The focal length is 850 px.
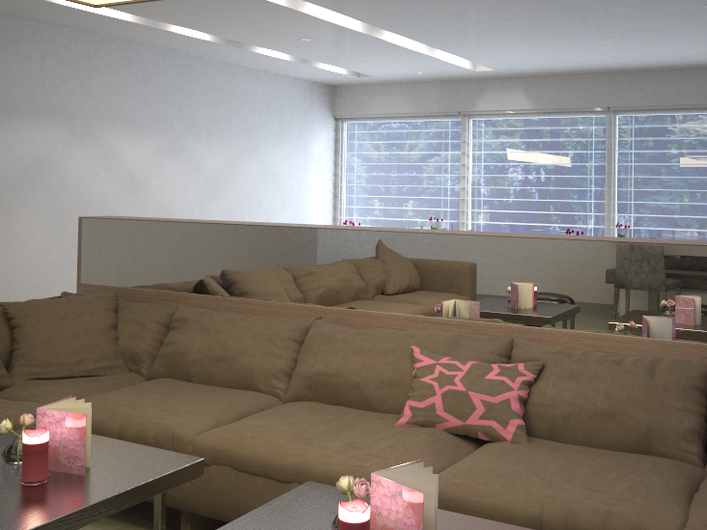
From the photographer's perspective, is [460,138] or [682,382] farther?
[460,138]

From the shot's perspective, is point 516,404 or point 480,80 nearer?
point 516,404

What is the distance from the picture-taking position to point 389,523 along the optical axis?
5.98 feet

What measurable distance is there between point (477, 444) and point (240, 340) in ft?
3.42

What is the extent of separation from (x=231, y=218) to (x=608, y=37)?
4.39m

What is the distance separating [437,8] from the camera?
6.06m

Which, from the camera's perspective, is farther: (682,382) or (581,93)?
(581,93)

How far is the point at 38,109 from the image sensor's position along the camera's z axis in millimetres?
7005

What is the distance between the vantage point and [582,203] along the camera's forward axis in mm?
9569

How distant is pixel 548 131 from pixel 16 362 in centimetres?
746

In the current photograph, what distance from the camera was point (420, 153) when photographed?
34.6ft

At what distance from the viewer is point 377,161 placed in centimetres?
1086

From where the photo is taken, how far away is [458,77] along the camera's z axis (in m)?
9.86

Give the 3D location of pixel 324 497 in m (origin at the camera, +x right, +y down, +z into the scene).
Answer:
(-0.07, 0.56, 2.17)

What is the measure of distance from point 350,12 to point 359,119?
4.59 metres

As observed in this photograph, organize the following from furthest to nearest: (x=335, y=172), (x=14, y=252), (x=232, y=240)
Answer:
(x=335, y=172) > (x=14, y=252) > (x=232, y=240)

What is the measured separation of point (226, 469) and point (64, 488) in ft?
2.04

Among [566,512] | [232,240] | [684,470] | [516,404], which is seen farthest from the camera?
[232,240]

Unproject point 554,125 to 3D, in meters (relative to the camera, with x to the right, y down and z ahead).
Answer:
(2.32, -1.60, 9.66)

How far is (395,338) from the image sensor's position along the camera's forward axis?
10.0 feet

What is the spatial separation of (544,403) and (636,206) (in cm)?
710

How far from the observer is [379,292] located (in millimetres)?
3393

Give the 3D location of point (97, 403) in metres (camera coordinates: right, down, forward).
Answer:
(-0.91, 0.48, 3.11)
